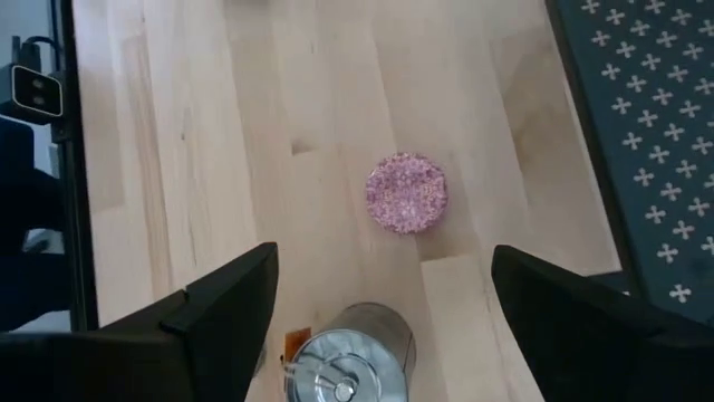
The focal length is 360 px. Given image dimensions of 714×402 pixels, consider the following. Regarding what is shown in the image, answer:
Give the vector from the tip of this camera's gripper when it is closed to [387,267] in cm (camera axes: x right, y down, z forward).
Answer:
(1.7, 3.9, 19.5)

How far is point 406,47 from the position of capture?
0.32 m

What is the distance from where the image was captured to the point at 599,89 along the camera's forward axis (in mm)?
158

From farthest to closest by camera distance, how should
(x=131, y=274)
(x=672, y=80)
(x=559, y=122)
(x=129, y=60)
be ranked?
1. (x=129, y=60)
2. (x=131, y=274)
3. (x=559, y=122)
4. (x=672, y=80)

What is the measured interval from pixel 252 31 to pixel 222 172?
14.2cm

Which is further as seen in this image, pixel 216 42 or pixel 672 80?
pixel 216 42

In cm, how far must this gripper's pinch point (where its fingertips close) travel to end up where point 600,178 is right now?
11.4

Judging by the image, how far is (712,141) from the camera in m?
0.15

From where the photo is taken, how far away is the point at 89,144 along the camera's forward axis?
38.6 centimetres

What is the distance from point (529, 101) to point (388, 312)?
206mm

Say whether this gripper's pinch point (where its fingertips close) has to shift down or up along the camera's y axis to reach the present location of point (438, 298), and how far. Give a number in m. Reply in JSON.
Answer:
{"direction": "down", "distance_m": 0.062}

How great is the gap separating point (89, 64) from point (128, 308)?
0.27 m

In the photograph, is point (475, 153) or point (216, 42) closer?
point (475, 153)

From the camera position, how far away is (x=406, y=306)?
298mm

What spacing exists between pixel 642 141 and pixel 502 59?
0.574 ft

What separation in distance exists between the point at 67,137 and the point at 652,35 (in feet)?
1.62

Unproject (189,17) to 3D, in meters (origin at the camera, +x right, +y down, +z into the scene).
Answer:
(-0.173, -0.189, 0.374)

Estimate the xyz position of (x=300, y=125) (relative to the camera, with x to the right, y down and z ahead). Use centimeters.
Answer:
(-5.1, -6.8, 33.4)

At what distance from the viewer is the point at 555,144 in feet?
0.94

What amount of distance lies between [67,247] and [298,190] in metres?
0.26

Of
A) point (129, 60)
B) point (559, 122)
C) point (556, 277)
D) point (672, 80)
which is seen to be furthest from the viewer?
point (129, 60)

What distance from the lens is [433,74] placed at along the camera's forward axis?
1.027 ft

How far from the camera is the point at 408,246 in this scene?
303 mm

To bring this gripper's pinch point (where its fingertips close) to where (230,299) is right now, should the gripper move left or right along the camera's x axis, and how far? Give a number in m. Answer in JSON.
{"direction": "left", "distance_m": 0.036}

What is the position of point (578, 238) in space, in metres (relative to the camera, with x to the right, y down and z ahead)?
(0.171, 0.030, 0.276)

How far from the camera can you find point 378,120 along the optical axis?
1.047 ft
